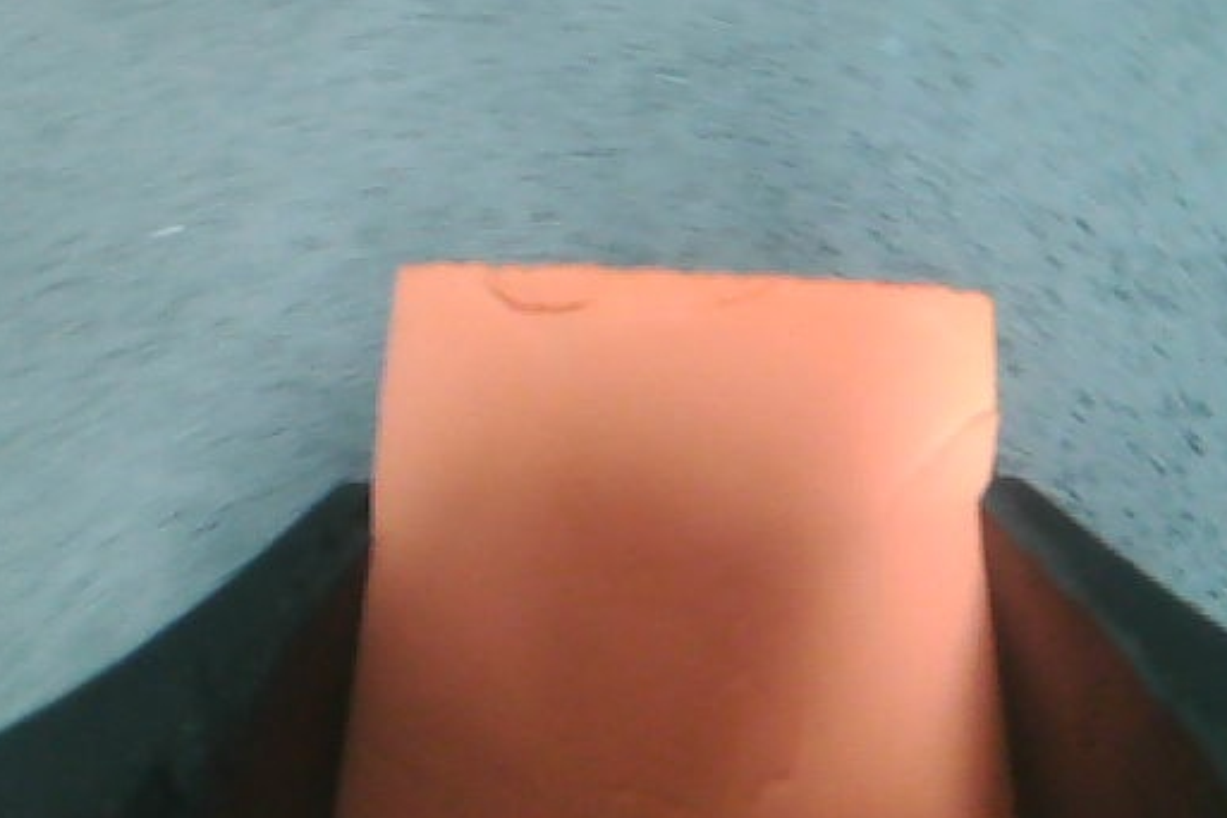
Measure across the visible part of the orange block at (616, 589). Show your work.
Actual span ≈ 5.5 cm
Opposite edges: (369, 589), (984, 589)
Span in the image = 984 − 369 = 615 px
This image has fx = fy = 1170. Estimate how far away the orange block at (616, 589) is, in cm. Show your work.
Depth = focal length × actual span ÷ span in the image = 1170 × 5.5 ÷ 615 = 10.5 cm
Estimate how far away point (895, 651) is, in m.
0.104
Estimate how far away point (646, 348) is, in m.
0.113
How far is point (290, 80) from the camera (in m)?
0.264
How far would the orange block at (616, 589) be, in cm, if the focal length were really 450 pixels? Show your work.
Depth = focal length × actual span ÷ span in the image = 450 × 5.5 ÷ 615 = 4.0 cm
